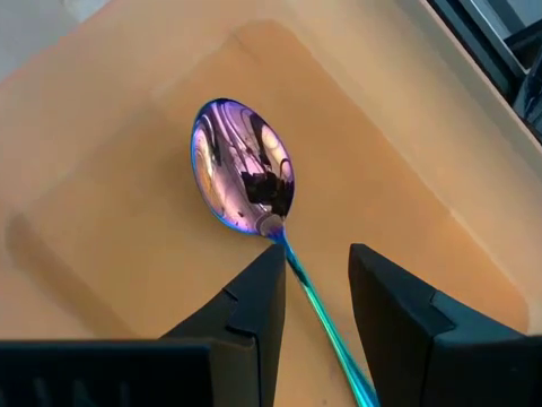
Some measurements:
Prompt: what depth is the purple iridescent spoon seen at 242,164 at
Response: 151 mm.

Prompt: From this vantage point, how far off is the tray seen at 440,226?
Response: 202 mm.

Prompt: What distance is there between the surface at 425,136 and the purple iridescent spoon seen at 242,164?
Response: 113 mm.

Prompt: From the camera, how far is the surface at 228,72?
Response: 182 mm.

